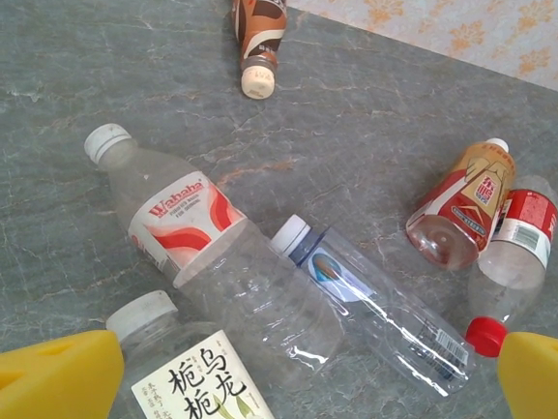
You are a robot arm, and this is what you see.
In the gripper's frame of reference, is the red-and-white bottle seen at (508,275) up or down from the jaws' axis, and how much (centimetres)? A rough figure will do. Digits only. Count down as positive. 14
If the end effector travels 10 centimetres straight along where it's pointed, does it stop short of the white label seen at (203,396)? no
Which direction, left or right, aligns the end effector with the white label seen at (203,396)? left
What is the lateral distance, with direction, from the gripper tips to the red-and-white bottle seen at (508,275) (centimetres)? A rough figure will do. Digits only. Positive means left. -18
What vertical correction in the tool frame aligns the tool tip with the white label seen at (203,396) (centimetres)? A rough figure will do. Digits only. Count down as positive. 11
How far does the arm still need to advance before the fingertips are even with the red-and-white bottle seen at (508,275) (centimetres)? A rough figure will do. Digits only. 22
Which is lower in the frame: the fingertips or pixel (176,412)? pixel (176,412)
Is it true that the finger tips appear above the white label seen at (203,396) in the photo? yes
